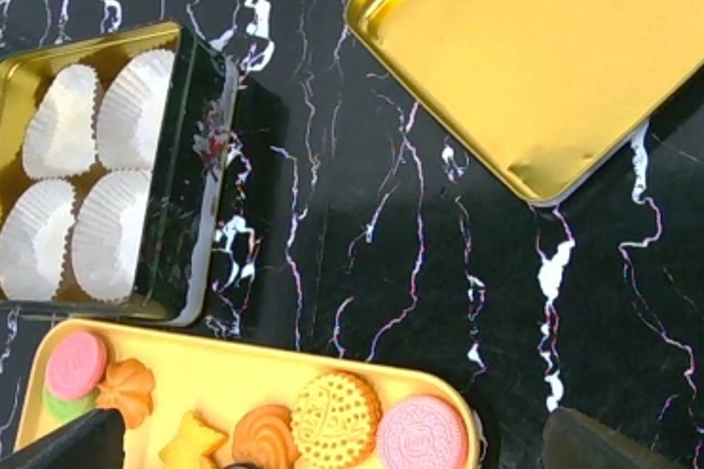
- Is the tray at <545, 6> positioned to the left or right of the gripper in this frame?
- right
- How far ahead of the fingertips is the tray at <545, 6>, measured along the gripper's pointing direction? No need to be exact. Spell it out.
- twenty-eight centimetres
- Is the dotted tan cookie at <334, 420> positioned less than 40 centimetres from the arm's fingertips? Answer yes or no.
- yes
